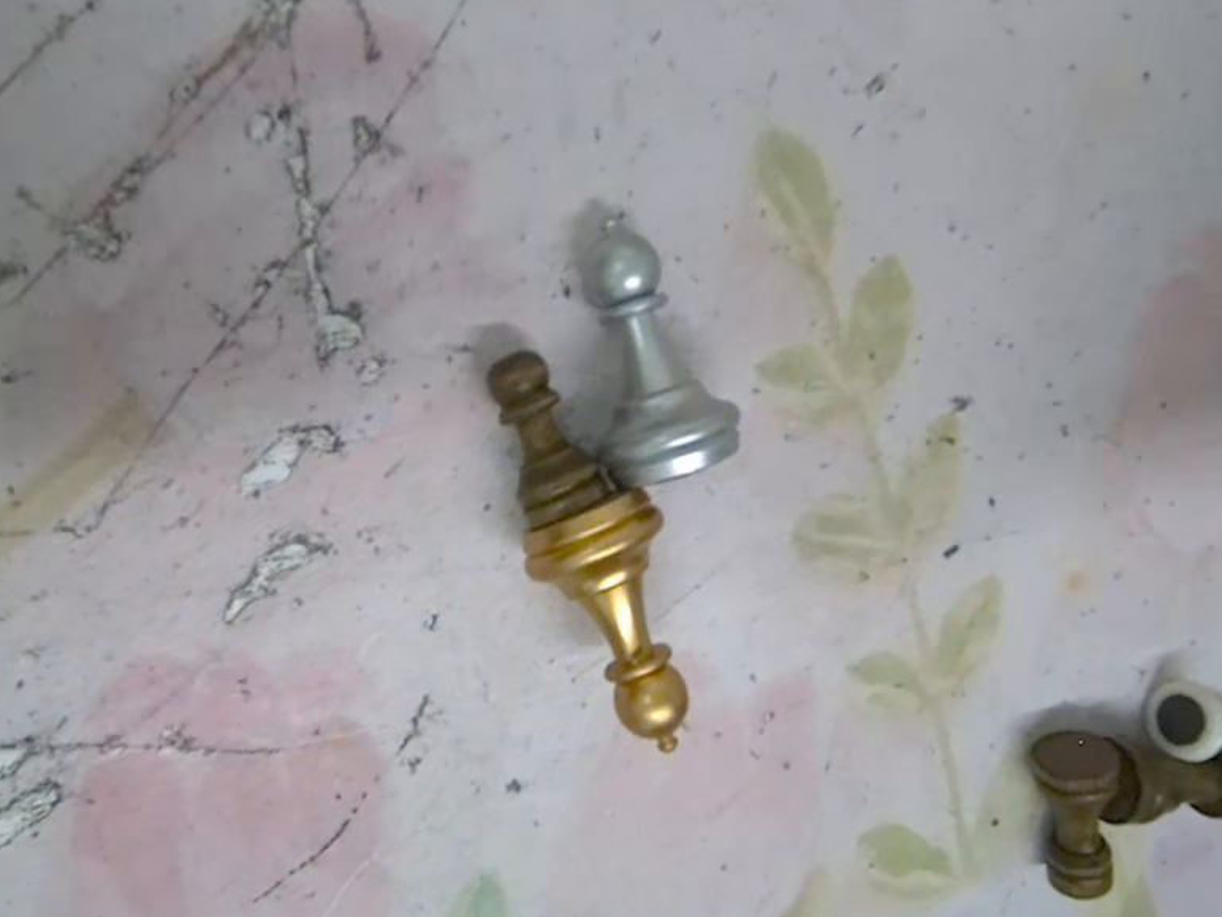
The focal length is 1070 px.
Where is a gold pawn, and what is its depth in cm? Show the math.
Pixel: (594, 525)
Edge pixels: (528, 565), (653, 538)
Size in the image = √((653 - 528)² + (565 - 538)²) = 128 px
Actual size ≈ 2.1 cm
Depth = focal length × actual size / size in the image = 1070 × 2.1 / 128 = 17.6 cm
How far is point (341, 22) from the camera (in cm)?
17.1
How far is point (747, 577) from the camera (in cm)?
20.9
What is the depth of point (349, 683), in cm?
19.2
